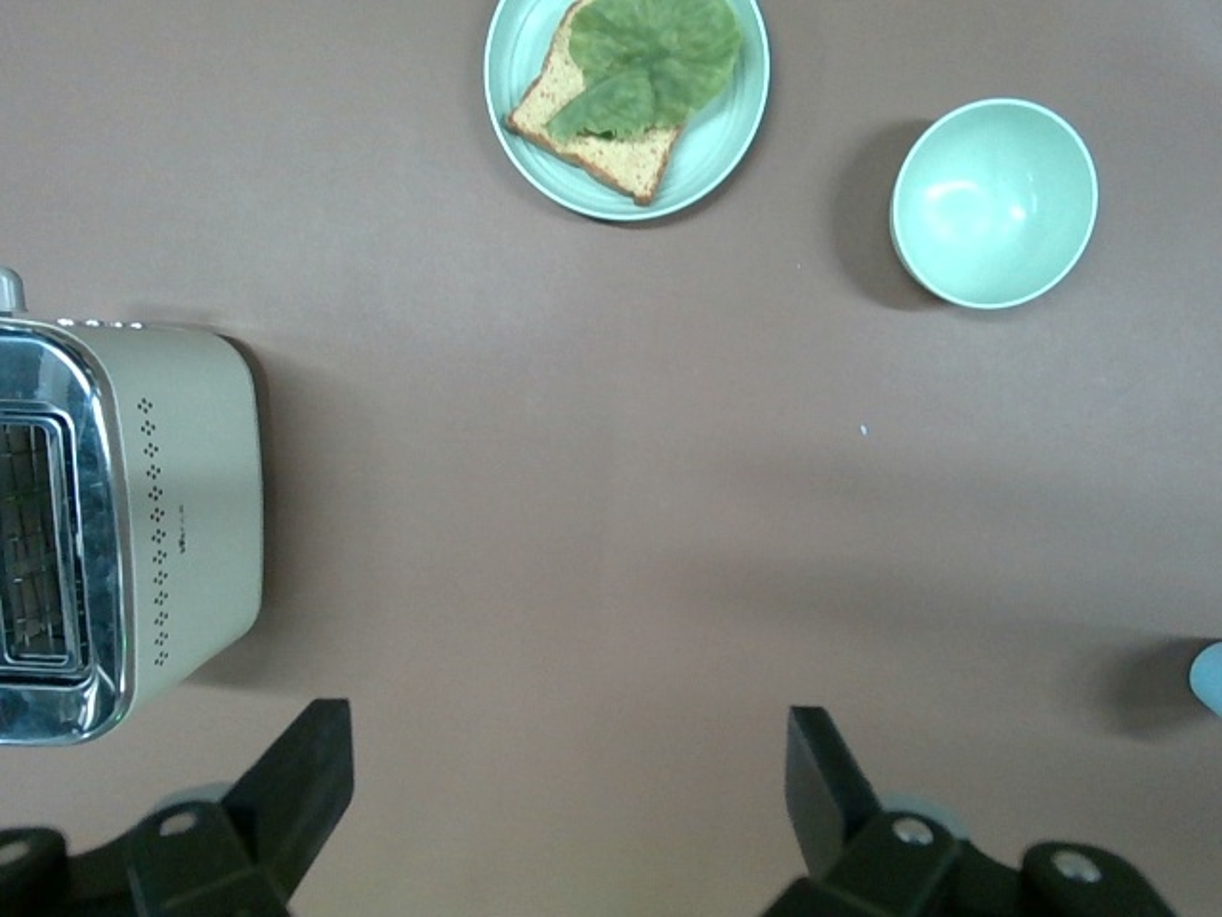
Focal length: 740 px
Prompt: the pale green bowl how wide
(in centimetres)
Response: 13.7 centimeters

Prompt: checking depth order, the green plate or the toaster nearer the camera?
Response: The toaster

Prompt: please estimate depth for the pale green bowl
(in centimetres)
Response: 52.6 centimeters

